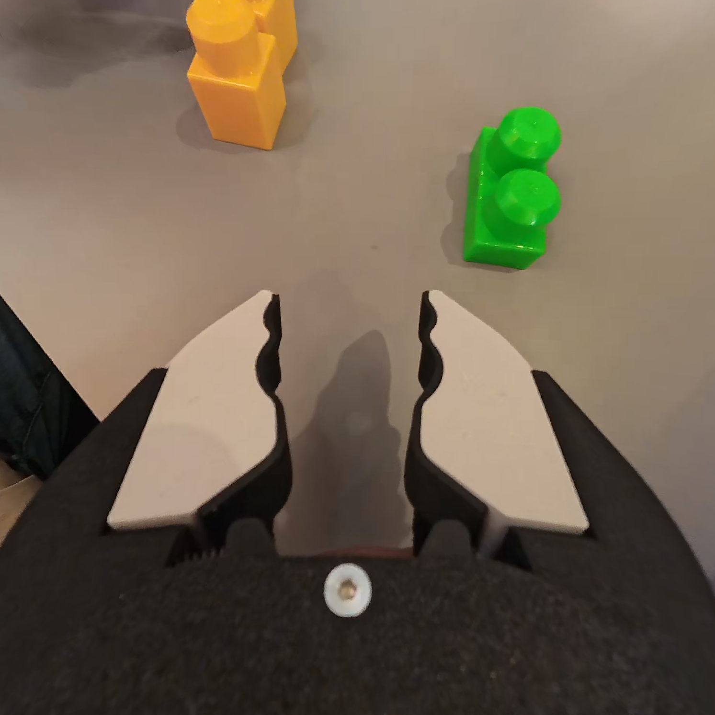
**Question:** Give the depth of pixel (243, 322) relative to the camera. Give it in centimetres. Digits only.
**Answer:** 10.6

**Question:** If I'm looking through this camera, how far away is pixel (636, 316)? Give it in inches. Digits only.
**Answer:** 7.3

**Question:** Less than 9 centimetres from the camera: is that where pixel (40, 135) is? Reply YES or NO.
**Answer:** NO

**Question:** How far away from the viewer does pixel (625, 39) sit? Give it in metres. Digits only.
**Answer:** 0.214

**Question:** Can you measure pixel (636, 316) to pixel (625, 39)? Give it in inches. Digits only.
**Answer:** 6.8

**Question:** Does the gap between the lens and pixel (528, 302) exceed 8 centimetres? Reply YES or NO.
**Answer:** YES

